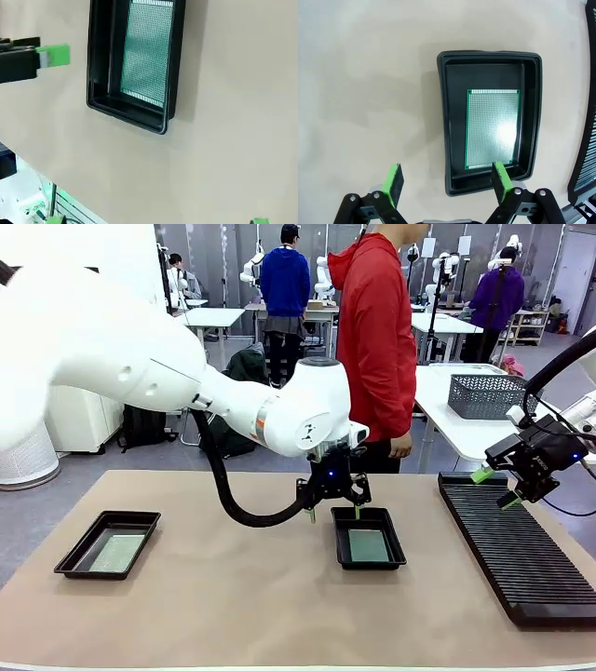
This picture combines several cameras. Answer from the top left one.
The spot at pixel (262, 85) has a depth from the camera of 30 centimetres.
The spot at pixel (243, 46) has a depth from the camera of 30 centimetres.
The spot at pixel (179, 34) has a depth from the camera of 34 centimetres.
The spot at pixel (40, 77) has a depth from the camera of 58 centimetres.
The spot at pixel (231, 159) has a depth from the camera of 33 centimetres.
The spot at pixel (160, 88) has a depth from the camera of 38 centimetres.
